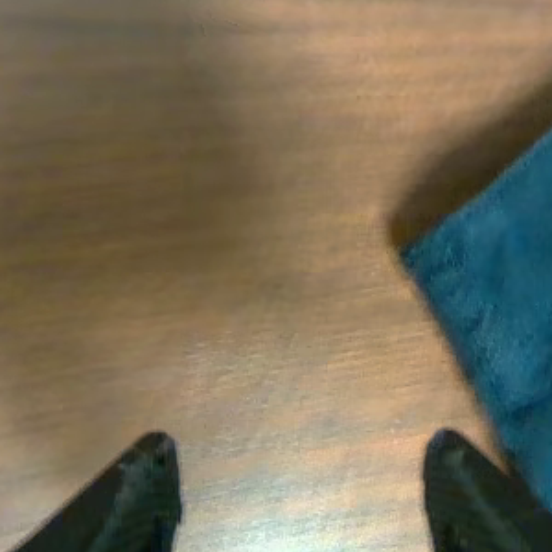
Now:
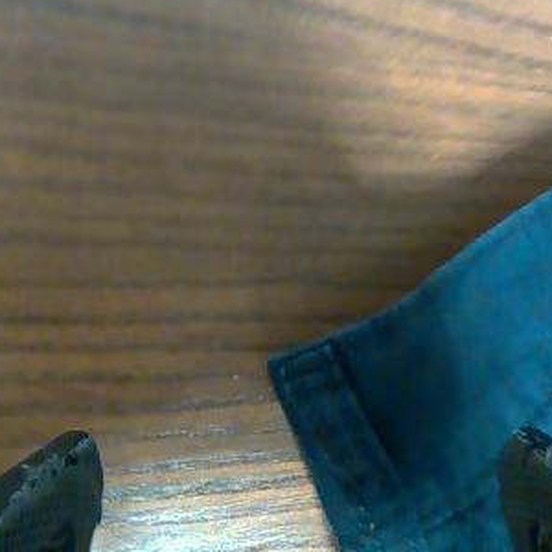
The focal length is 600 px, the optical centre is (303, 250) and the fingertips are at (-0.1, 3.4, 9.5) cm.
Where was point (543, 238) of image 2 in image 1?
out of view
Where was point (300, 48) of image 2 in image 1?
[384, 29]
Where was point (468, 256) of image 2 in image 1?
[532, 161]
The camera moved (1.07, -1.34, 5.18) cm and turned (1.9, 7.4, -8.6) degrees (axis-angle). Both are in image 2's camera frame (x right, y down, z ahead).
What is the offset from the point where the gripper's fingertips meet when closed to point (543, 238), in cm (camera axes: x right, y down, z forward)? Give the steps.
In image 1: out of view, so can't triangulate
Estimated depth ≈ 14.8 cm
Right of the camera = (x − centre x) × depth / focal length = (543 − 303) × 14.8 / 600 = 5.9 cm
Down from the camera = (y − centre y) × depth / focal length = (238 − 250) × 14.8 / 600 = -0.3 cm
Offset = (right, down, depth) − fingertips = (5.9, -0.3, 14.8) − (-0.1, 3.4, 9.5) = (6.0, -3.7, 5.3) cm
Would closing now pinch that exact spot? no
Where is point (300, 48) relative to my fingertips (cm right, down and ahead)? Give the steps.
In image 1: (384, 29)
Lens distortion: small
Without the rotation = (384, 29) rotated by (-1.9, -7.4, 8.6) degrees = (336, 62)
Parallax in x = 336 − 300 = 36 px
Pixels from centre = 336 − 303 = 33 px
Depth = (focal length × move right − pixels from centre × move ahead) / parallax = (600 × 1.07 − 33 × 5.18) / 36 = (642 − 170.94) / 36 = 471.06 / 36 = 13.1 cm
Right of the camera = (x − centre x) × depth / focal length = (300 − 303) × 13.1 / 600 = -0.1 cm
Down from the camera = (y − centre y) × depth / focal length = (48 − 250) × 13.1 / 600 = -4.4 cm
Offset = (right, down, depth) − fingertips = (-0.1, -4.4, 13.1) − (-0.1, 3.4, 9.5) = (0.0, -7.8, 3.6) cm
Would closing now pinch that exact spot? no
